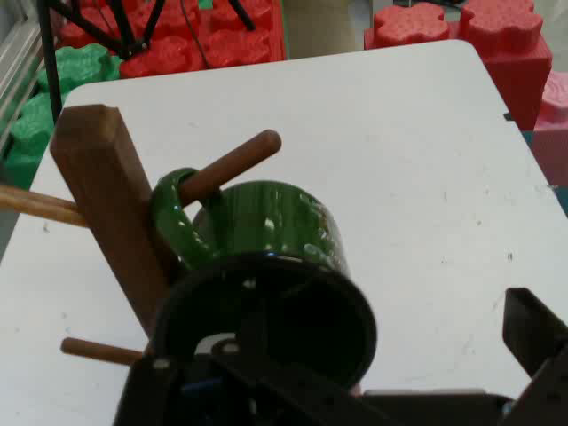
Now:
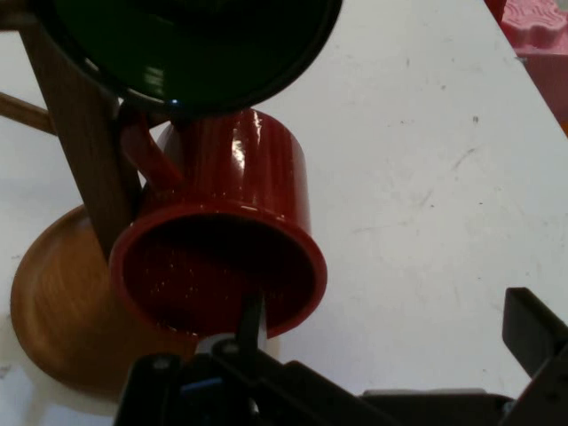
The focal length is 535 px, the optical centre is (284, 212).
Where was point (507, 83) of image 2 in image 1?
[538, 215]
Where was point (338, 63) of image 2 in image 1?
[382, 201]
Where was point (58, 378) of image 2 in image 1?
out of view
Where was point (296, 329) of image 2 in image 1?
out of view
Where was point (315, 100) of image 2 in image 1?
[363, 242]
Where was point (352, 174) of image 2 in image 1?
[400, 320]
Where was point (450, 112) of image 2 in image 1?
[486, 249]
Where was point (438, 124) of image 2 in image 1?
[476, 263]
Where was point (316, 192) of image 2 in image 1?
hidden
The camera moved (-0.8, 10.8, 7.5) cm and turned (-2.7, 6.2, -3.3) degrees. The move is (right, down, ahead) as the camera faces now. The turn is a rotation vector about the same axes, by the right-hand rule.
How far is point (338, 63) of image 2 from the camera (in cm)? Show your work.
In image 1: (382, 201)
Lens distortion: small
With the camera's turn undone = (382, 201) rotated by (2.7, -6.2, 3.3) degrees = (324, 180)
Shift in y = 180 - 63 = 117 px
Pixels from centre = 180 - 212 = -32 px
Depth = (focal length * move down - pixels from centre * move ahead) / shift = (535 * 10.8 - (-32) * 7.5) / 117 = (5778 - (-240)) / 117 = 6018 / 117 = 51.4 cm
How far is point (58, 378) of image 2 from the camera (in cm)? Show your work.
In image 1: out of view, so can't triangulate
Estimated depth ≈ 29.6 cm
